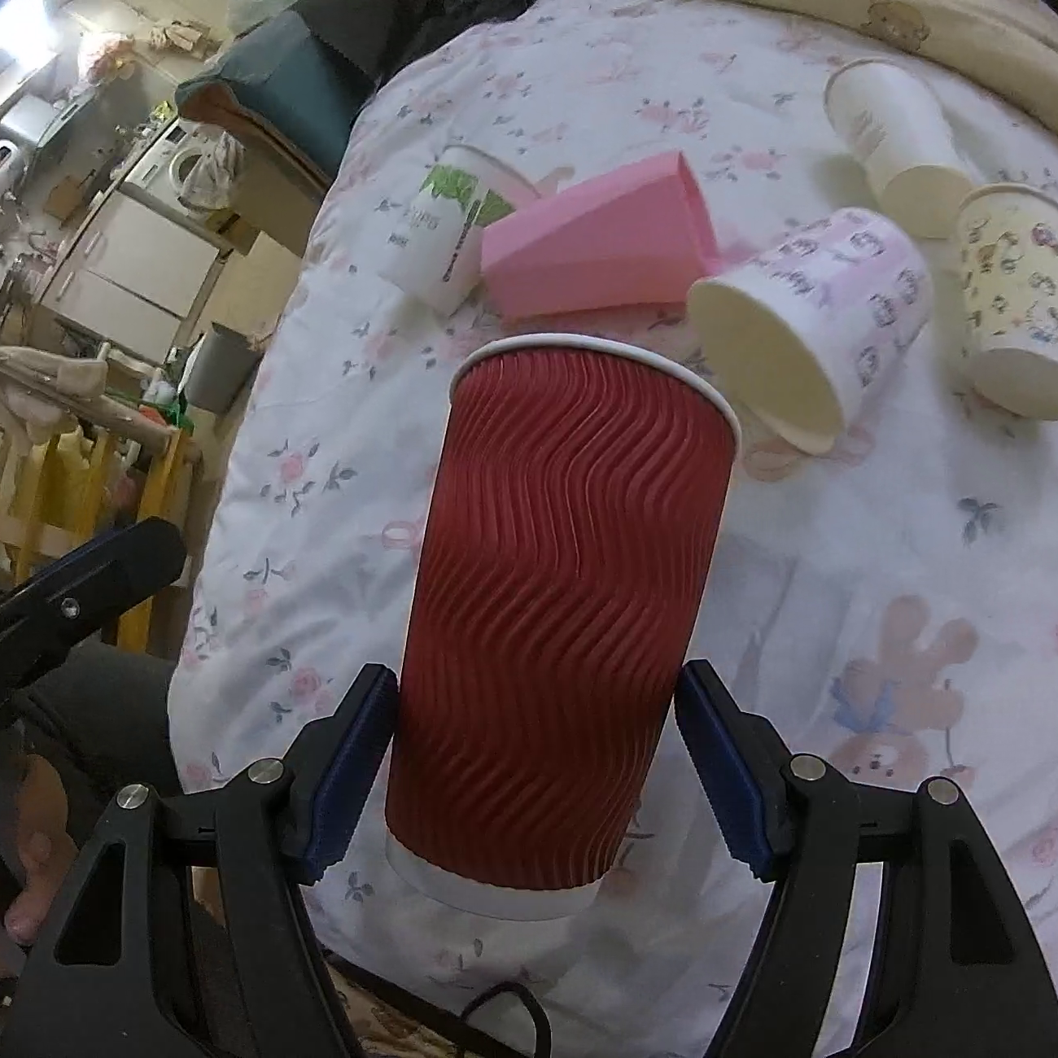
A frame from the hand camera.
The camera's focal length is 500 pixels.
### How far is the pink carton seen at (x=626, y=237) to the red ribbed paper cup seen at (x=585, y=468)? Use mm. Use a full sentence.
The estimated distance from the red ribbed paper cup seen at (x=585, y=468) to the pink carton seen at (x=626, y=237) is 118mm.

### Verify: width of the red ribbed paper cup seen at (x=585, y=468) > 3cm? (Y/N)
Y.

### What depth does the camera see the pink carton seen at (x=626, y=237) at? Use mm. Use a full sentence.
The distance between the lens and the pink carton seen at (x=626, y=237) is 159mm.

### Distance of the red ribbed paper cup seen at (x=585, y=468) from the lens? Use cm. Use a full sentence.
From where the picture was taken, the red ribbed paper cup seen at (x=585, y=468) is about 9.9cm away.

